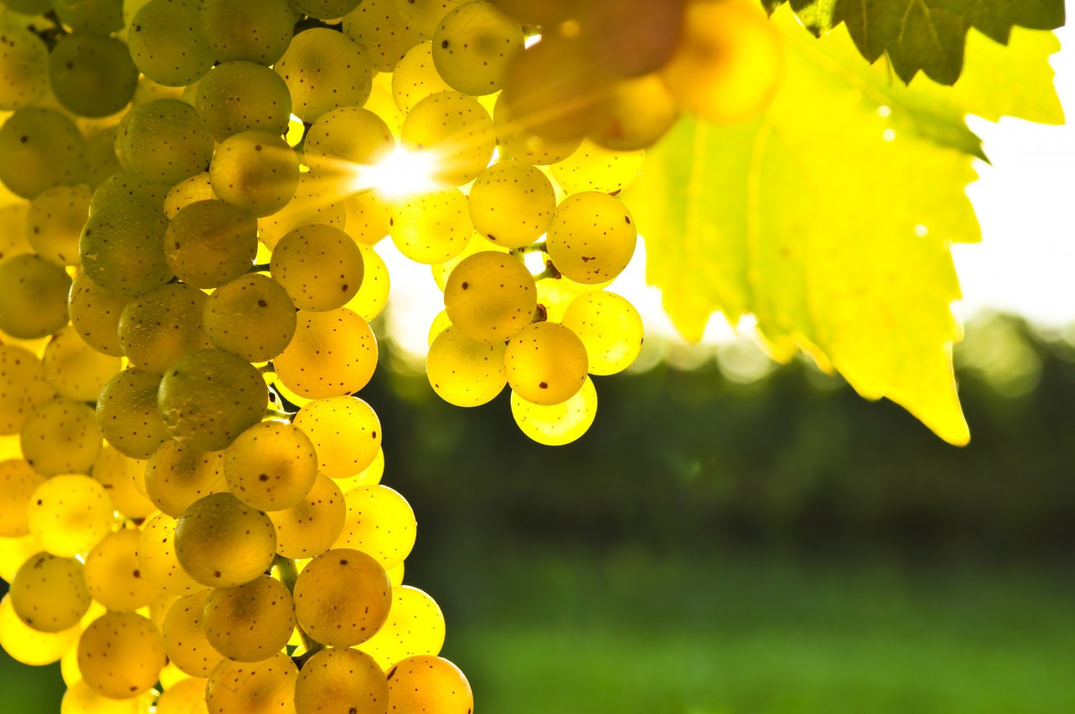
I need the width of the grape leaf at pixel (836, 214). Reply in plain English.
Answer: Probably around 0.078 m.
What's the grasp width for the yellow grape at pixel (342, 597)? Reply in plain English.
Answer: Around 0.014 m, I'd say.
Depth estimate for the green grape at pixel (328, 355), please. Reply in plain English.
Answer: Depth: 0.217 m.
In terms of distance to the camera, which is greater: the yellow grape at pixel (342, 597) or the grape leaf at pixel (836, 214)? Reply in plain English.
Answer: The grape leaf is further away.
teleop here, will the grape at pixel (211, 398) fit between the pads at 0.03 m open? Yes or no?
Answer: Yes.
